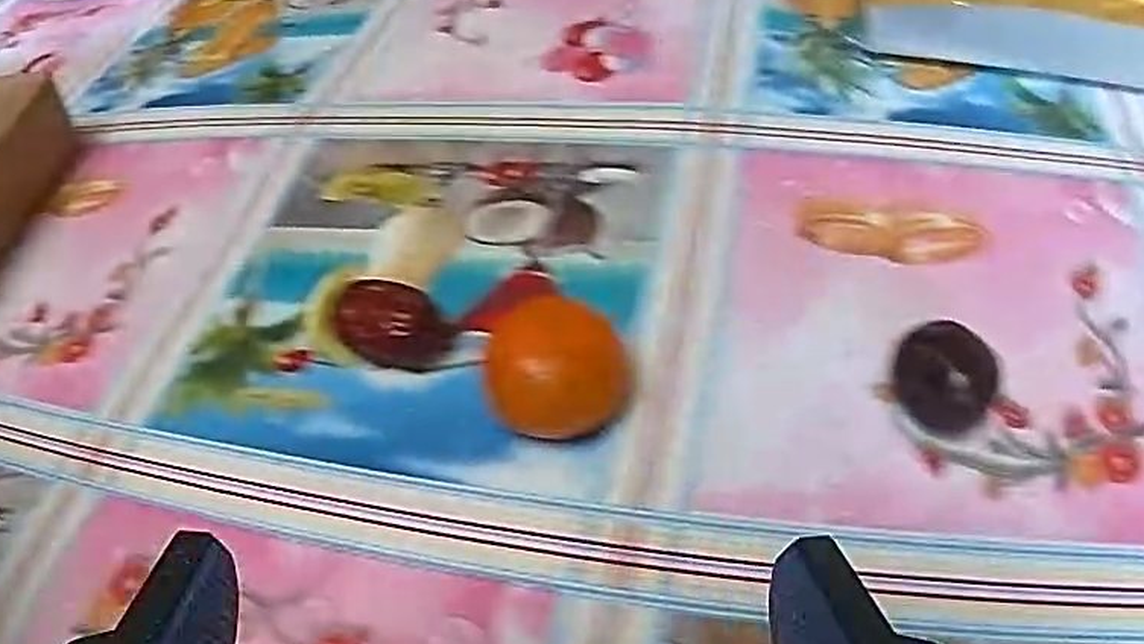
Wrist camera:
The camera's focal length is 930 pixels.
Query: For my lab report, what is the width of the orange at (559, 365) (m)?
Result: 0.033 m
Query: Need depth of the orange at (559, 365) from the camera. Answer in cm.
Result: 20.4 cm
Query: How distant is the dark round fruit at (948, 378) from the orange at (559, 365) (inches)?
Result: 3.7 in
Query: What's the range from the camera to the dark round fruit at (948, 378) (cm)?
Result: 20.5 cm
